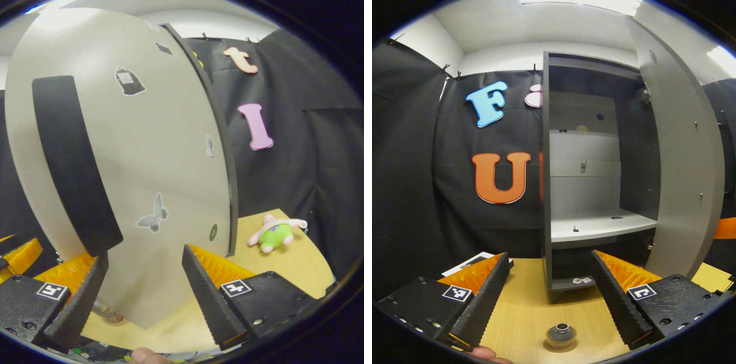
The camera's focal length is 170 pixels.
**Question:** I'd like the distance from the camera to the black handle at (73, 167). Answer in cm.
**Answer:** About 8.3 centimeters

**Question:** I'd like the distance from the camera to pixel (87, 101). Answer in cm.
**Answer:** About 11.0 centimeters

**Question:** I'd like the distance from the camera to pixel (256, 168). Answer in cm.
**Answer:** About 82.8 centimeters

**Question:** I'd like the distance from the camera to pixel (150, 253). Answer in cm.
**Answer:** About 17.2 centimeters

